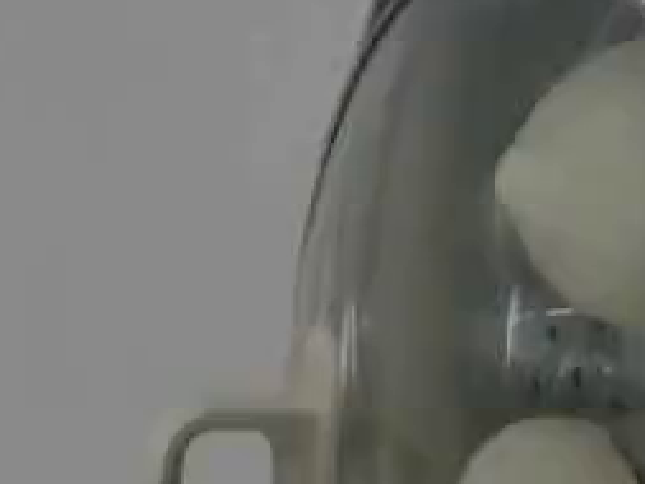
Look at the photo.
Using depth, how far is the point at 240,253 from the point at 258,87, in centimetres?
10.0 cm.
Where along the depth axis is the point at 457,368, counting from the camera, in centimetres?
33.4 cm.
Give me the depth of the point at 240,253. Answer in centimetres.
50.5 cm.
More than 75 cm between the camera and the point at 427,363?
No.
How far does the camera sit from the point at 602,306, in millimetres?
226 mm.
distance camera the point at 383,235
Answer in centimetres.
32.5 cm.
